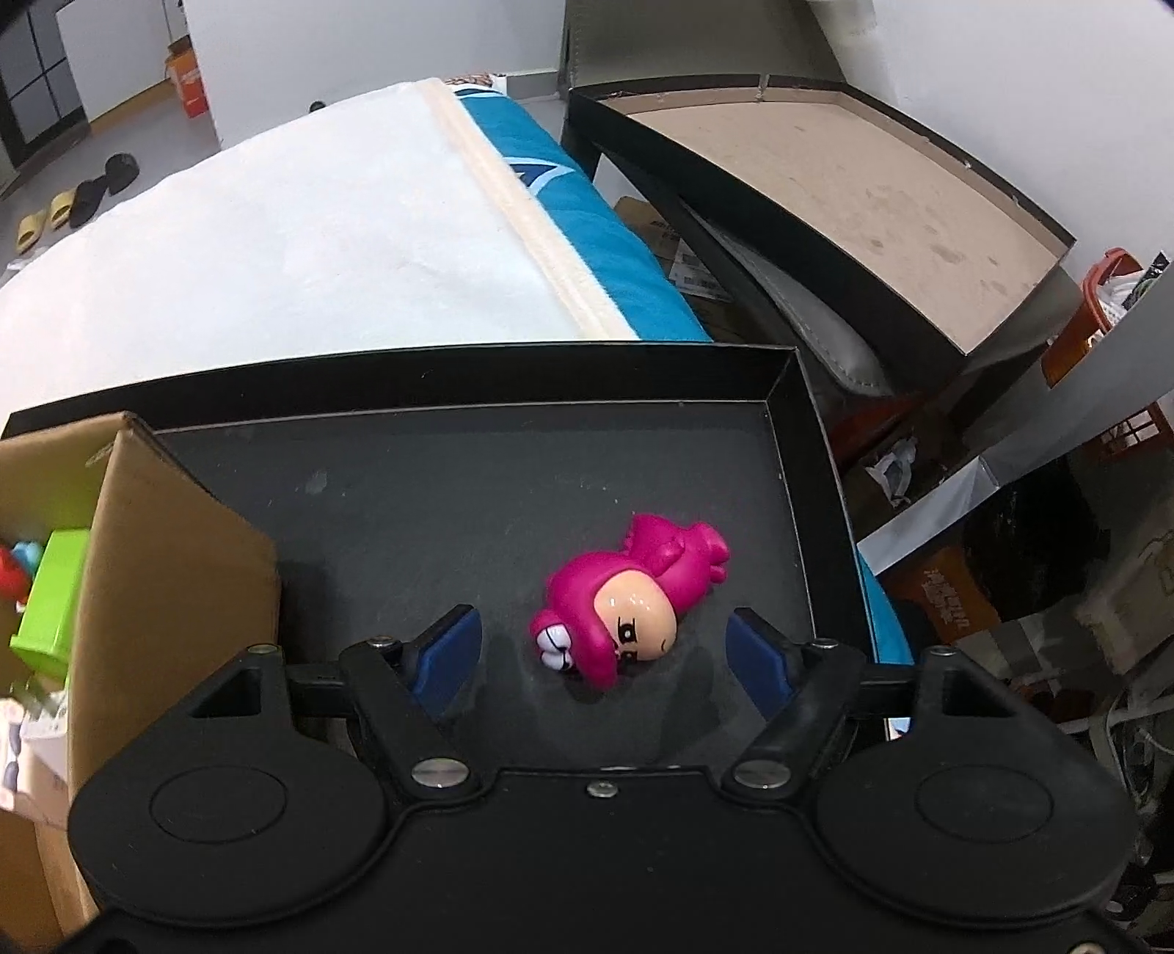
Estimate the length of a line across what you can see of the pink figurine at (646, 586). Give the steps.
Physical size ≈ 6.8 cm
Opposite edges: (541, 660), (720, 535)
Size in the image = sqrt((720 - 541)^2 + (660 - 535)^2) = 218 px
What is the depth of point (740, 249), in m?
0.313
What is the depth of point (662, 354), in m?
0.198
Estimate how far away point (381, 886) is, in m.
0.038
